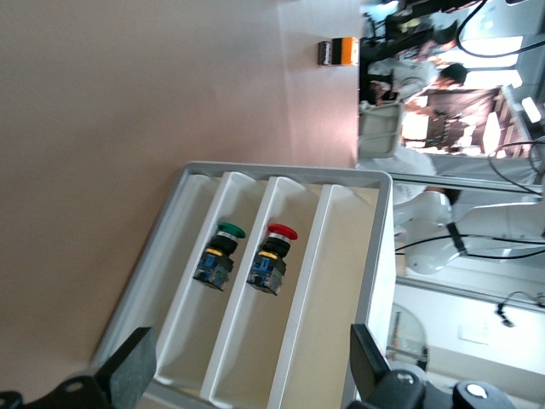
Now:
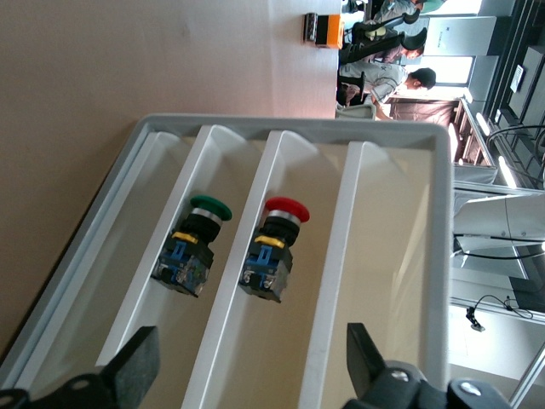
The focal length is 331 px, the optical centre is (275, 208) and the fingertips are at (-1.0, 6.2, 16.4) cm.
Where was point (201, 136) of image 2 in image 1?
[224, 179]
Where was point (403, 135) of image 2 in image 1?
[360, 180]
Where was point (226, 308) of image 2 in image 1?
[238, 298]
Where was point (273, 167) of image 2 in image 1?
[272, 202]
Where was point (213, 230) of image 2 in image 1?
[232, 246]
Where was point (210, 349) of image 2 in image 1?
[229, 324]
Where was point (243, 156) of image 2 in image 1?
[255, 189]
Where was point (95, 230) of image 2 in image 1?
[156, 245]
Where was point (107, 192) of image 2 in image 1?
[162, 220]
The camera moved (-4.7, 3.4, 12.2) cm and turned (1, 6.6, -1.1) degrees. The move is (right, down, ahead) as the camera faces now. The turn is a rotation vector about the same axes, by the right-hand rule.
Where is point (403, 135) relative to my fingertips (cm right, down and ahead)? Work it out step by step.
Match in image 1: (360, 180)
Lens distortion: small
With the camera's turn undone = (360, 180) rotated by (-1, -6.6, 1.1) degrees = (321, 188)
Disparity in x = 321 - 403 = -82 px
Pixels from centre = 321 - 275 = 46 px
Depth = (focal length * move right - pixels from centre * move ahead) / disparity = (331 * (-4.7) - 46 * 12.2) / (-82) = (-1555.7 - 561.2) / (-82) = -2116.9 / (-82) = 25.8 cm
Right of the camera = (x - centre x) * depth / focal length = (403 - 275) * 25.8 / 331 = 10.0 cm
Down from the camera = (y - centre y) * depth / focal length = (135 - 208) * 25.8 / 331 = -5.7 cm
Offset = (right, down, depth) - fingertips = (10.0, -5.7, 25.8) - (-1.0, 6.2, 16.4) = (11.0, -11.9, 9.4) cm
Between the fingers? no
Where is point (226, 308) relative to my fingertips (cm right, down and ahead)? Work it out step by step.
Match in image 1: (238, 298)
Lens distortion: small
With the camera's turn undone = (238, 298) rotated by (-1, -6.6, 1.1) degrees = (197, 305)
Disparity in x = 197 - 226 = -29 px
Pixels from centre = 197 - 275 = -78 px
Depth = (focal length * move right - pixels from centre * move ahead) / disparity = (331 * (-4.7) - (-78) * 12.2) / (-29) = (-1555.7 - (-951.6)) / (-29) = -604.1 / (-29) = 20.8 cm
Right of the camera = (x - centre x) * depth / focal length = (226 - 275) * 20.8 / 331 = -3.1 cm
Down from the camera = (y - centre y) * depth / focal length = (308 - 208) * 20.8 / 331 = 6.3 cm
Offset = (right, down, depth) - fingertips = (-3.1, 6.3, 20.8) - (-1.0, 6.2, 16.4) = (-2.1, 0.1, 4.4) cm
Between the fingers? no
